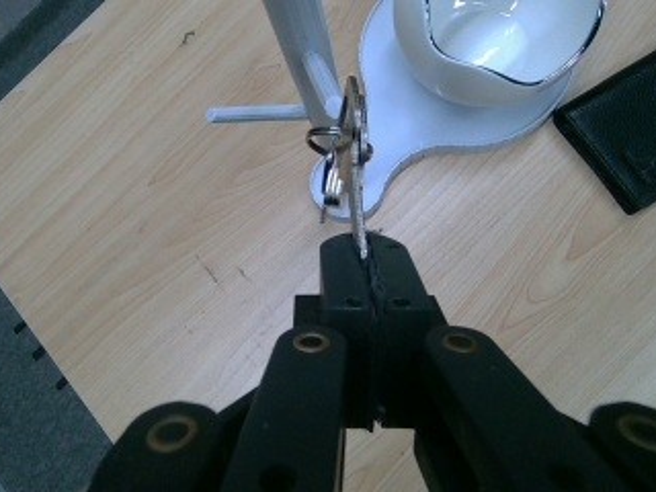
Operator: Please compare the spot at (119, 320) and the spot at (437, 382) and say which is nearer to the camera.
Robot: spot at (437, 382)
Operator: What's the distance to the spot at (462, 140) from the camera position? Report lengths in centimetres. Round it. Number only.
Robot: 34
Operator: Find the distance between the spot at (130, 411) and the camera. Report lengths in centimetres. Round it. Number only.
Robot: 35
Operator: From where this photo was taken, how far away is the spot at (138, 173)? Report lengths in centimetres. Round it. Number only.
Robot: 39
